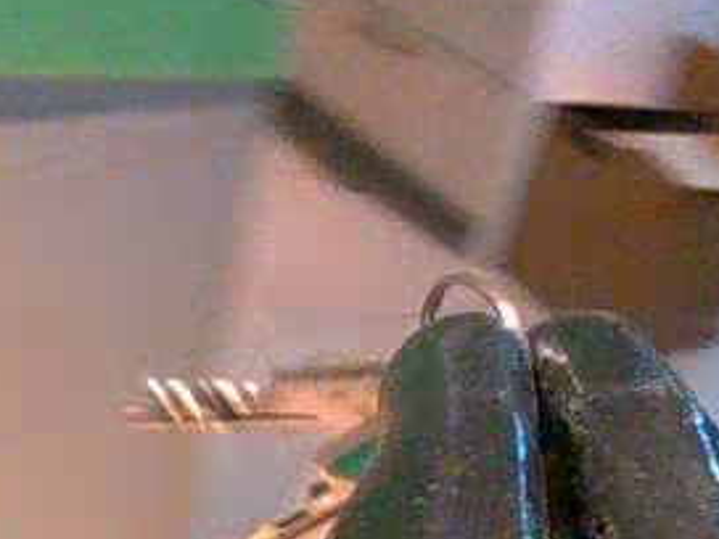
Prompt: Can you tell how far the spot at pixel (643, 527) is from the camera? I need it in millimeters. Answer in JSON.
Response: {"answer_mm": 63}

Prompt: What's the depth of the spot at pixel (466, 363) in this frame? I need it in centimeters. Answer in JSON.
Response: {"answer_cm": 7.9}

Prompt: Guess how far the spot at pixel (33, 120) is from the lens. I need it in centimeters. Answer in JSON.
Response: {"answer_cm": 57.0}

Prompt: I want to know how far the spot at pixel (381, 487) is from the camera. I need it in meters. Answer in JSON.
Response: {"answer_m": 0.070}

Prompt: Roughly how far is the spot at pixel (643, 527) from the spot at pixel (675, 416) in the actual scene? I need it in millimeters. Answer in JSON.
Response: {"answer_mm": 11}

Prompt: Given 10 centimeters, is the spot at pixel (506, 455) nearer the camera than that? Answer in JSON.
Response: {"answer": true}

